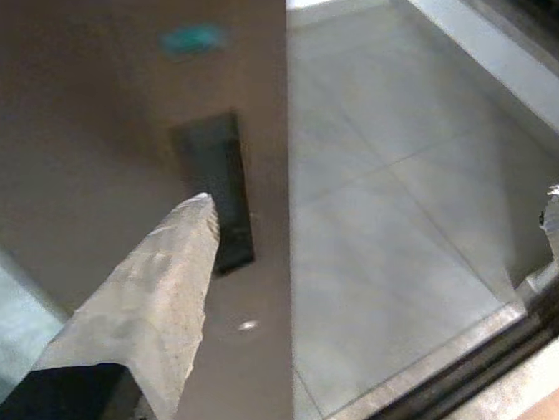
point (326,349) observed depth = 1.27 m
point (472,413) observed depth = 1.09 m
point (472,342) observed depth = 1.24 m
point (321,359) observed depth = 1.25 m
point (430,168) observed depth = 1.59 m
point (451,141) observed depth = 1.66 m
